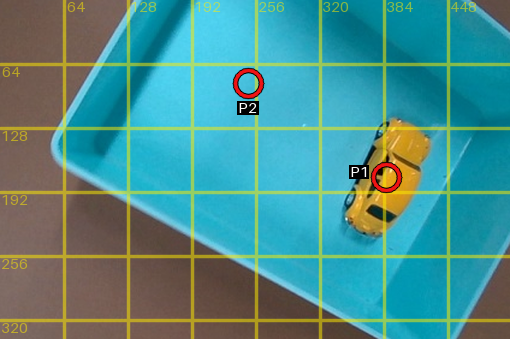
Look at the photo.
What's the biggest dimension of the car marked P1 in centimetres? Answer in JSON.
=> {"answer_cm": 10.6}
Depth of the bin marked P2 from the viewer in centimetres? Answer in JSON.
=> {"answer_cm": 39.8}
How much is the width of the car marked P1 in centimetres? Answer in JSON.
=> {"answer_cm": 5.1}
